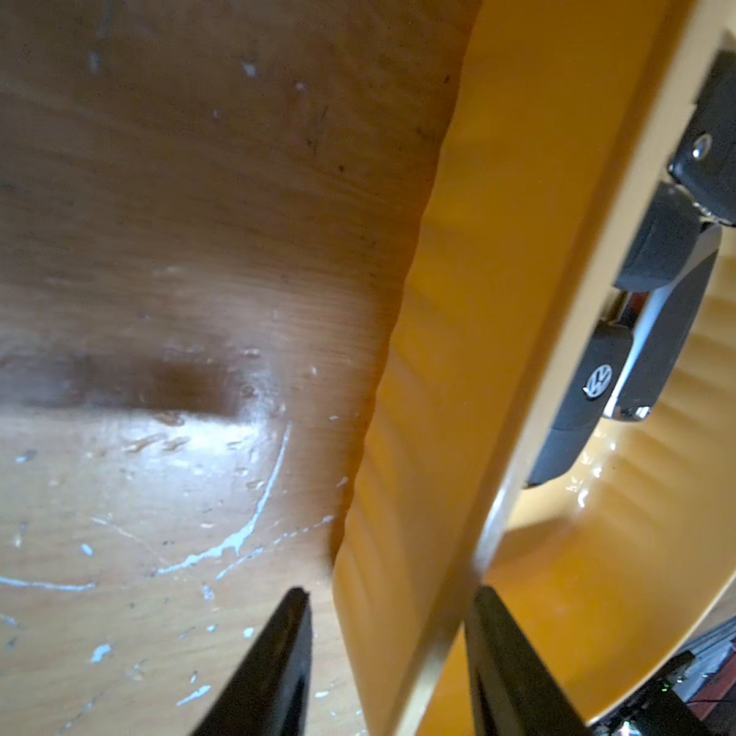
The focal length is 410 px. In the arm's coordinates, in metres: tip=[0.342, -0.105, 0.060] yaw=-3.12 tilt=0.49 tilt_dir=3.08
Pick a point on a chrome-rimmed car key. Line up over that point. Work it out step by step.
Chrome-rimmed car key: at (660, 313)
Where the gripper would land: (383, 605)
Error right in the picture: about 0.128 m
Error up in the picture: about 0.034 m
Picture right, in the arm's axes = (cos(yaw), sin(yaw)) = (cos(-3.12), sin(-3.12)) = (-1.000, -0.022)
Picture up, in the arm's axes = (-sin(yaw), cos(yaw)) = (0.022, -1.000)
Move = error right * picture right + error up * picture up = 0.128 * (-1.000, -0.022) + 0.034 * (0.022, -1.000) = (-0.127, -0.037) m
New position = tip + move = (0.342, -0.105) + (-0.127, -0.037) = (0.215, -0.142) m
Distance to move = sqrt((-0.127)^2 + (-0.037)^2) = 0.132 m
Lined up already (within 0.02 m)? 0.132 >= 0.02, so no
